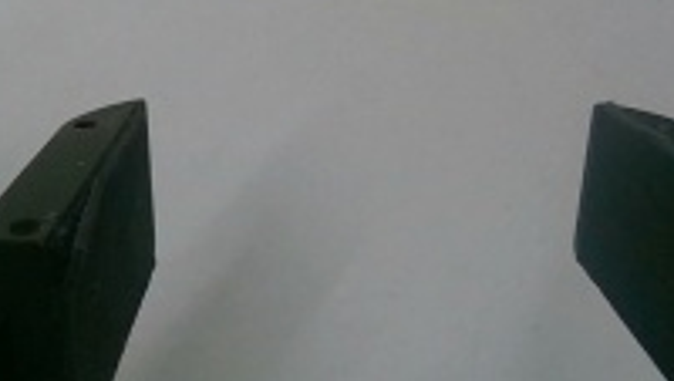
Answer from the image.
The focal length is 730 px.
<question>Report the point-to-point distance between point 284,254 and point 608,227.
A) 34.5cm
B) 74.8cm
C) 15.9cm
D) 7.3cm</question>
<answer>D)</answer>
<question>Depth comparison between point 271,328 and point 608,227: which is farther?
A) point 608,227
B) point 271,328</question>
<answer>B)</answer>
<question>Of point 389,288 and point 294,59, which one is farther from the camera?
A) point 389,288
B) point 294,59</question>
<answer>B)</answer>
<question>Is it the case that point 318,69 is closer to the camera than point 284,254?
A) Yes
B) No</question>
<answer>B)</answer>
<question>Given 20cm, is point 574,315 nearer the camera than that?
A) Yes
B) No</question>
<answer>A)</answer>
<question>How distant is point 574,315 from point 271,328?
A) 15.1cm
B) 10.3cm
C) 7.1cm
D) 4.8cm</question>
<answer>C)</answer>
